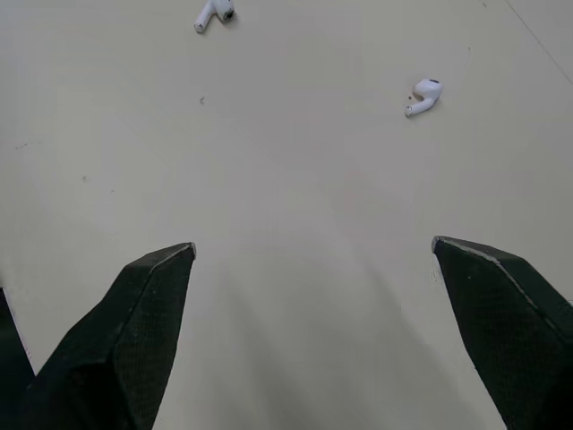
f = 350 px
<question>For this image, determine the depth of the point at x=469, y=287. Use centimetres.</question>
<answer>~8.3 centimetres</answer>
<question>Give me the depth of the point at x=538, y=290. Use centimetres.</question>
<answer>~6.7 centimetres</answer>
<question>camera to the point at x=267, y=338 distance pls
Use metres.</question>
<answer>~0.125 metres</answer>
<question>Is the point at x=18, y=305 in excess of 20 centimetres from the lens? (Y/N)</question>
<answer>N</answer>
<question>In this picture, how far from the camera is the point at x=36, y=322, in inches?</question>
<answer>~5.6 inches</answer>
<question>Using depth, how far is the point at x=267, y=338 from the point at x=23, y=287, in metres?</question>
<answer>~0.108 metres</answer>
